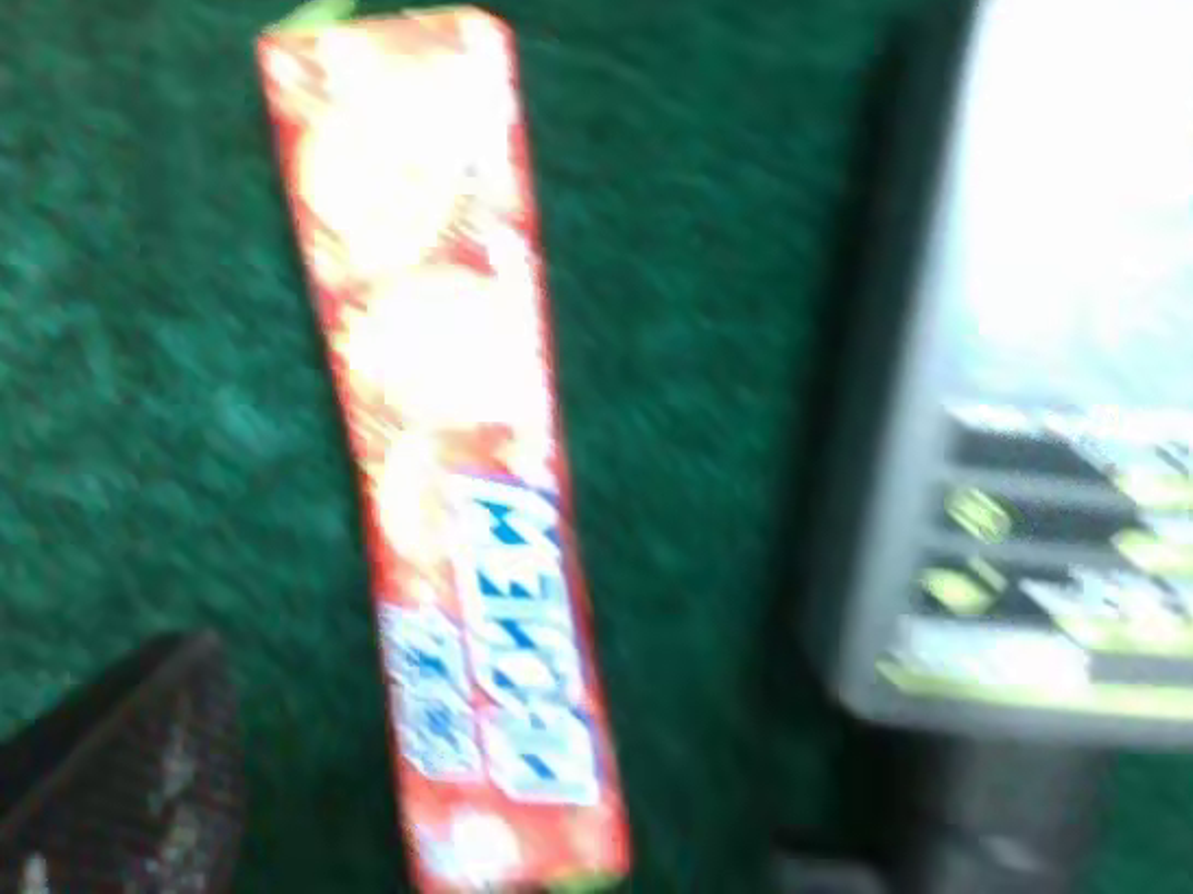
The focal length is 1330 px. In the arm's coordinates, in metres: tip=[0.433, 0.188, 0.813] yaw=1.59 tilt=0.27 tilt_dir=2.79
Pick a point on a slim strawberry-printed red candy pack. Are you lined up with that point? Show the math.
Slim strawberry-printed red candy pack: at (396, 108)
Where the gripper would land: (651, 499)
Offset right in the picture ≈ -0.034 m
Offset up in the picture ≈ 0.055 m
Picture right, in the arm's axes = (cos(yaw), sin(yaw)) = (cos(1.59), sin(1.59)) = (-0.019, 1.000)
Picture up, in the arm's axes = (-sin(yaw), cos(yaw)) = (-1.000, -0.019)
Move = offset right × picture right + offset up × picture up = -0.034 × (-0.019, 1.000) + 0.055 × (-1.000, -0.019) = (-0.054, -0.035) m
Goal = tip + move = (0.433, 0.188) + (-0.054, -0.035) = (0.379, 0.153) m
Distance to move = √((-0.054)² + (-0.035)²) = 0.064 m
Lined up (within 0.02 m)? 0.064 ≥ 0.02, so no
